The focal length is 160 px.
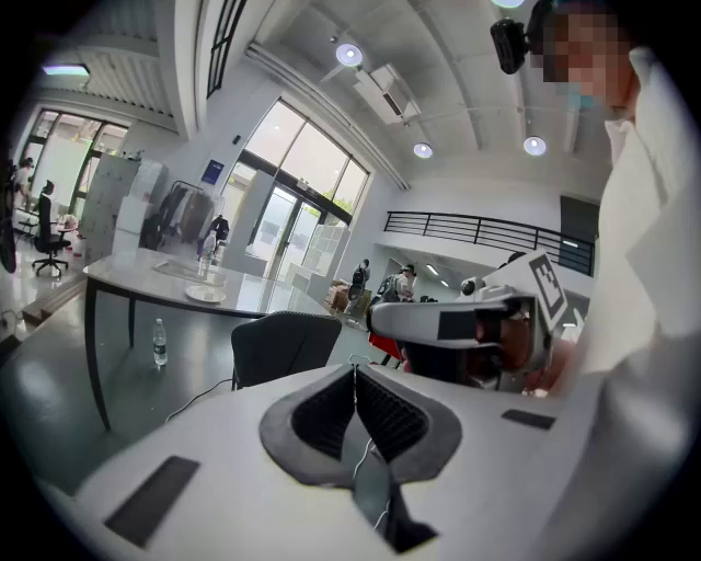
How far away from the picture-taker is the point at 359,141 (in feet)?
13.04

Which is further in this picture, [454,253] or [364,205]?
[364,205]

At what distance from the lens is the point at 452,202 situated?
4.15 metres

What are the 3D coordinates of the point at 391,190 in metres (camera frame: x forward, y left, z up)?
(5.477, -1.409, 3.320)

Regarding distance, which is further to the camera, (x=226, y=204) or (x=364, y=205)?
(x=364, y=205)

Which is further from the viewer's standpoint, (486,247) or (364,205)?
(364,205)

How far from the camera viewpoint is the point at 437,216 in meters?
4.41

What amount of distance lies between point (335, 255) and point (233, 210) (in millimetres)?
2506

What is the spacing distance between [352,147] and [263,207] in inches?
121.26

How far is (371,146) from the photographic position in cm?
401.3

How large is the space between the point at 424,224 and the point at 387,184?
6.659 feet

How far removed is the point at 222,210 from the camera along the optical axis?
2532 mm

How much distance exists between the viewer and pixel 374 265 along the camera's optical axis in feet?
19.06

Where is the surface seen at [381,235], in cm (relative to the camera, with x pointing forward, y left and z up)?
(542.8, -98.0, 157.1)

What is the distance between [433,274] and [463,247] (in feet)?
8.74

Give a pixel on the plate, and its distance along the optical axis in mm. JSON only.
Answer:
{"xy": [204, 293], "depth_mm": 513}

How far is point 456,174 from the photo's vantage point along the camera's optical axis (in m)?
4.15

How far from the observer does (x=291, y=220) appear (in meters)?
3.87
